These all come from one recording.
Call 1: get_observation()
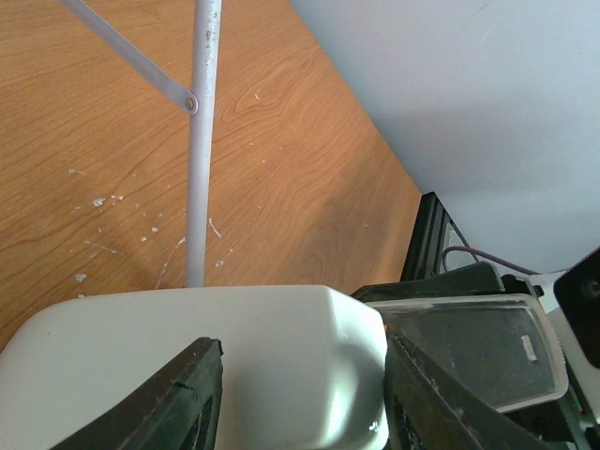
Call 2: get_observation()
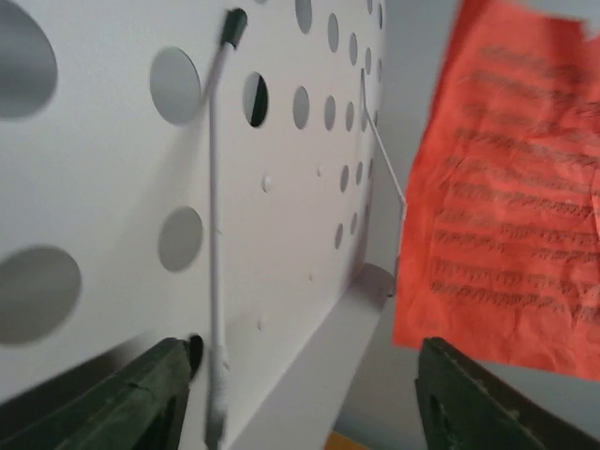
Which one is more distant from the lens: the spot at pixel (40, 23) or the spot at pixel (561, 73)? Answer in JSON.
{"answer": "spot at pixel (561, 73)"}
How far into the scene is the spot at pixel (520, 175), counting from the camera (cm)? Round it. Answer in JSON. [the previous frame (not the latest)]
{"answer_cm": 65}
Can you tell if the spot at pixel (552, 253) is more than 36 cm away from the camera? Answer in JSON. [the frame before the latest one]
{"answer": true}
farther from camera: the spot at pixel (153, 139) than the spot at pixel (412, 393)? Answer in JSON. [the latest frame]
{"answer": false}
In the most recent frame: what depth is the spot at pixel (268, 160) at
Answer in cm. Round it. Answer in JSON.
{"answer_cm": 15}
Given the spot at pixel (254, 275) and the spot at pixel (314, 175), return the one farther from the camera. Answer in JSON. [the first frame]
{"answer": "spot at pixel (314, 175)"}
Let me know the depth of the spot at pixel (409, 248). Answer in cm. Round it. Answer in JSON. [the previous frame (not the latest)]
{"answer_cm": 60}
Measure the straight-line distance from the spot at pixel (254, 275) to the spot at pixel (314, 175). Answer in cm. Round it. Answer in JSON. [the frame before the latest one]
{"answer_cm": 18}
